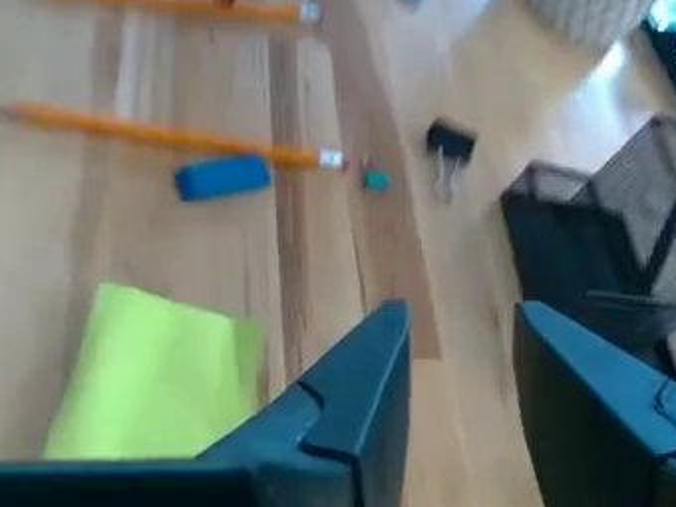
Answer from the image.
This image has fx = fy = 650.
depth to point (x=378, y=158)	16.0 inches
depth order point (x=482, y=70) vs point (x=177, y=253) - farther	Point (x=482, y=70)
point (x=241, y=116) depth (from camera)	15.2 inches
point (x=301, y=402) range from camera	2.8 inches
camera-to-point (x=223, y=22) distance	16.6 inches
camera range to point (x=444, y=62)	19.0 inches
